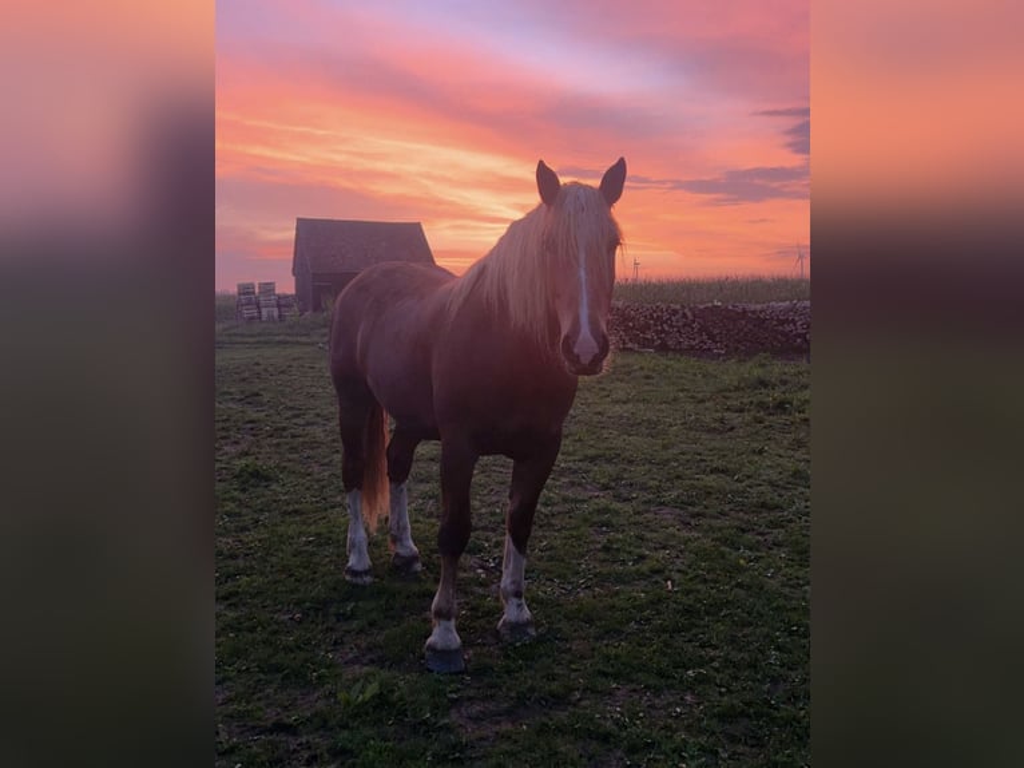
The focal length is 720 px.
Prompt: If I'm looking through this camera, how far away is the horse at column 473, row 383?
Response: 2.63 metres

